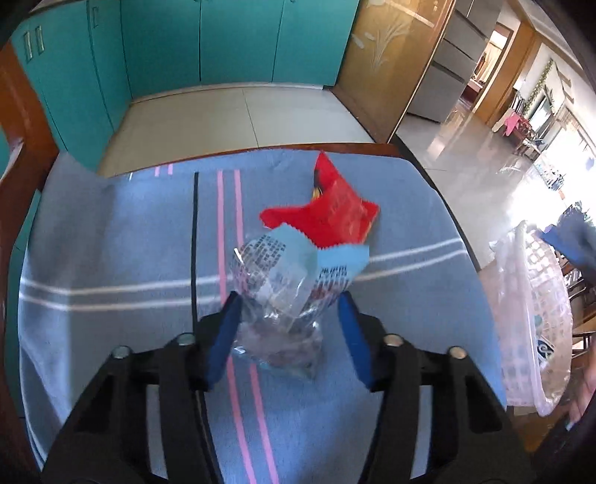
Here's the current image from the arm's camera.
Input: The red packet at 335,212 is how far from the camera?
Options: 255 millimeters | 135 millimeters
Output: 135 millimeters
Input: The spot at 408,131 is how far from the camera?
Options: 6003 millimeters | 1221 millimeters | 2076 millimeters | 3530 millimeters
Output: 1221 millimeters
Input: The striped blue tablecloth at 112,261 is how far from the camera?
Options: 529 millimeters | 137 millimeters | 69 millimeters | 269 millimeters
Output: 137 millimeters
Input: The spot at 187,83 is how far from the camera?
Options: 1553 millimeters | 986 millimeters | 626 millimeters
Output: 986 millimeters
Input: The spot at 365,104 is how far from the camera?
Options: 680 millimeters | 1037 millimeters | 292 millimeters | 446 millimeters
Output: 1037 millimeters
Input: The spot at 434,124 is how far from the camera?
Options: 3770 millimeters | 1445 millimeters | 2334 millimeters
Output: 1445 millimeters
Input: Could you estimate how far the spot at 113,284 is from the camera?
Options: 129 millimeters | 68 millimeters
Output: 129 millimeters
